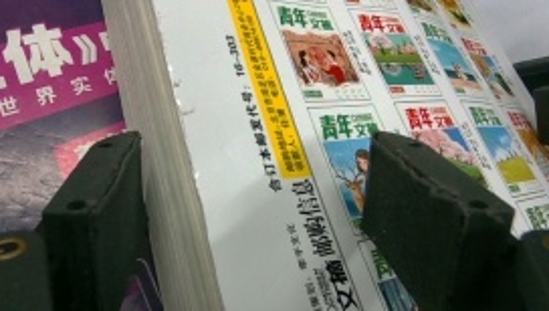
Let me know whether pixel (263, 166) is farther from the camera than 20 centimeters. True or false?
false

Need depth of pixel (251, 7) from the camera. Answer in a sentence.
In this image, the depth of pixel (251, 7) is roughly 10.5 centimeters.

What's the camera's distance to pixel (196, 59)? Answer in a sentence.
Pixel (196, 59) sits 8.8 centimeters from the camera.

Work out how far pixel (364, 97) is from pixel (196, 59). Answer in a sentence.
Between pixel (364, 97) and pixel (196, 59), the distance is 5.0 centimeters.

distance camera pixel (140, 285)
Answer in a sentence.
Pixel (140, 285) lies at roughly 9.9 centimeters from the camera.

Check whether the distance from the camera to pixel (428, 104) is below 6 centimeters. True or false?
false

